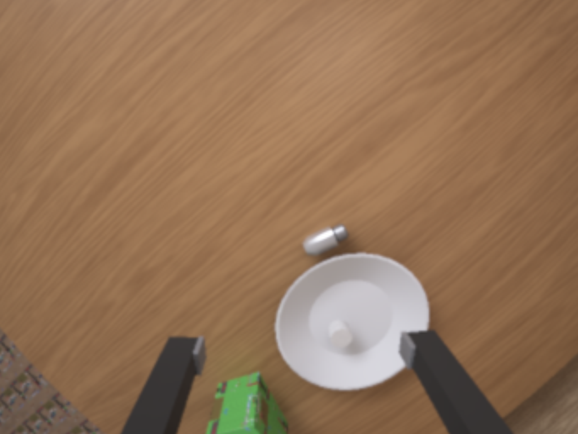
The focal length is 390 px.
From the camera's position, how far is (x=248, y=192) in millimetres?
401

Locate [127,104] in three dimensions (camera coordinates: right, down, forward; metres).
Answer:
(-0.170, -0.118, 0.380)

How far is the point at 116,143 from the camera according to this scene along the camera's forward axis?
38.9 cm

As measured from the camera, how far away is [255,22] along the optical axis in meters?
0.36

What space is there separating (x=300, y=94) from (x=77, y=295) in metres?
0.35

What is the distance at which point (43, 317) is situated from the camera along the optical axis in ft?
1.42

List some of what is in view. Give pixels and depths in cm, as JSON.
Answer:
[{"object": "plug", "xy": [324, 239], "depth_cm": 39.0}, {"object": "box", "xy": [250, 431], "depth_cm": 35.5}, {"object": "plate", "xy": [366, 311], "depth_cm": 42.7}]

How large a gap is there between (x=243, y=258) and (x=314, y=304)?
0.09 meters

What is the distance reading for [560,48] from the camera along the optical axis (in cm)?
36.5

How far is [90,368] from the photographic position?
45.0cm

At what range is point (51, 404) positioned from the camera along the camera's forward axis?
1565 mm

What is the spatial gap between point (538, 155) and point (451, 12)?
19.1cm

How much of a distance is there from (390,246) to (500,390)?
28.9 centimetres

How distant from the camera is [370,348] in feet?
1.44

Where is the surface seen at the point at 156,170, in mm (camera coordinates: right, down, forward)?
(-139, -48, 395)
